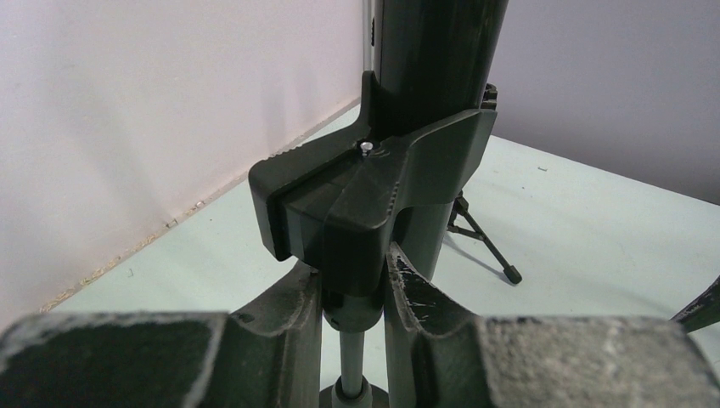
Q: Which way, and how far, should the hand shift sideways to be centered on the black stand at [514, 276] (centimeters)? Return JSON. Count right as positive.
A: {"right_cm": 18.1}
